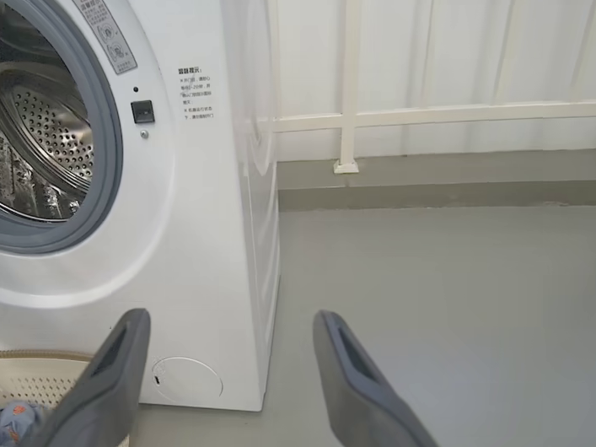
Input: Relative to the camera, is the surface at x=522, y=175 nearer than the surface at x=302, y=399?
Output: no
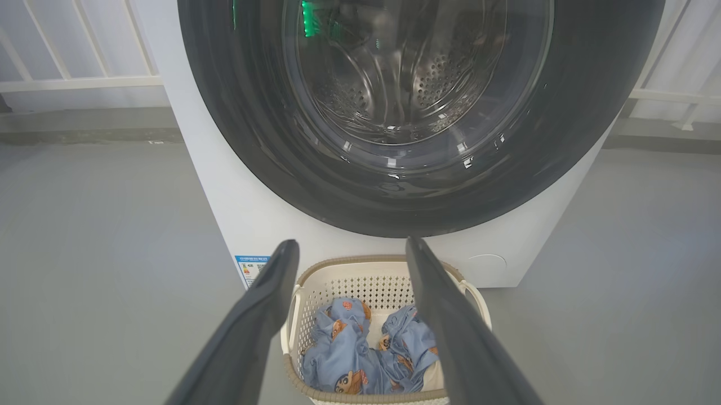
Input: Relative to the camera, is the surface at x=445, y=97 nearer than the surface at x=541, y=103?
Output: no
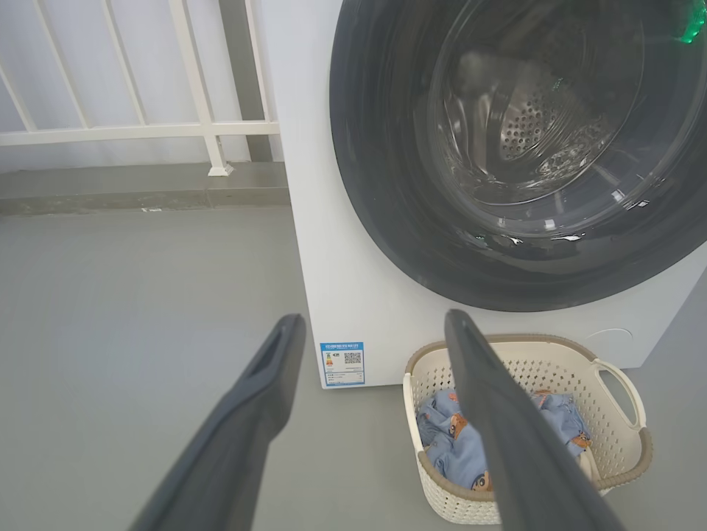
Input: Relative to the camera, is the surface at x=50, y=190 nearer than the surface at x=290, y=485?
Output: no
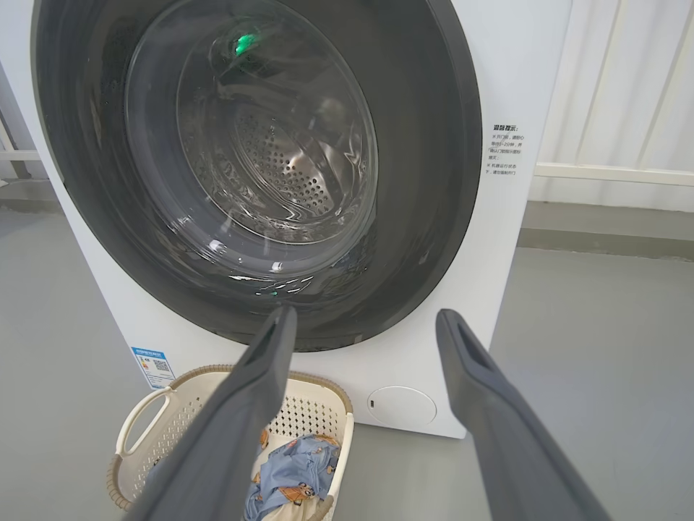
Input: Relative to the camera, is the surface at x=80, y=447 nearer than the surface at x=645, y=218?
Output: yes
